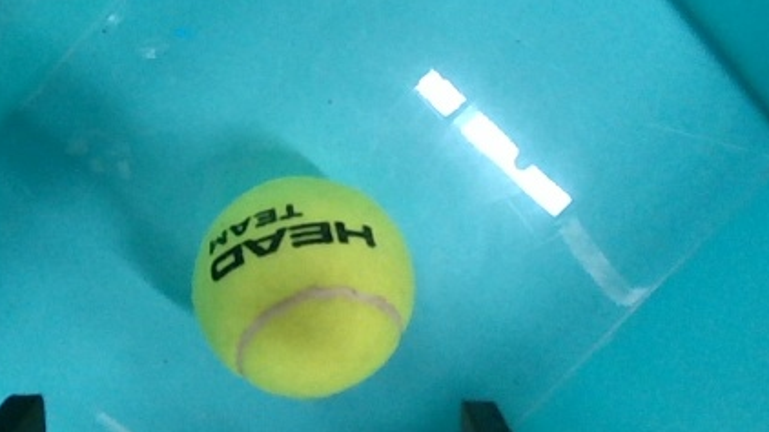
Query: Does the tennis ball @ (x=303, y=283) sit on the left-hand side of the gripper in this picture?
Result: No.
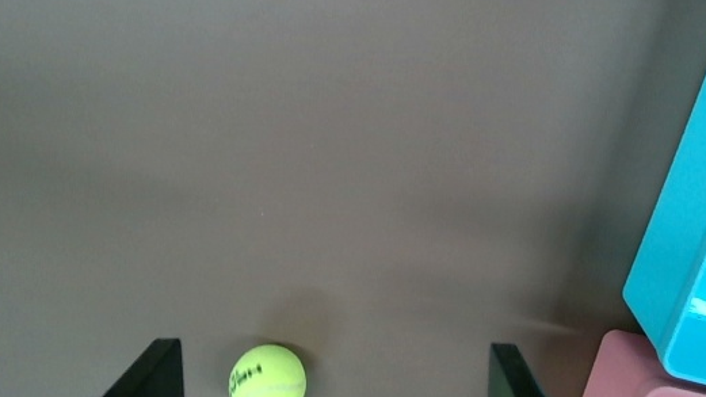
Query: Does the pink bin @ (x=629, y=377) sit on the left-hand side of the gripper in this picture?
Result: No.
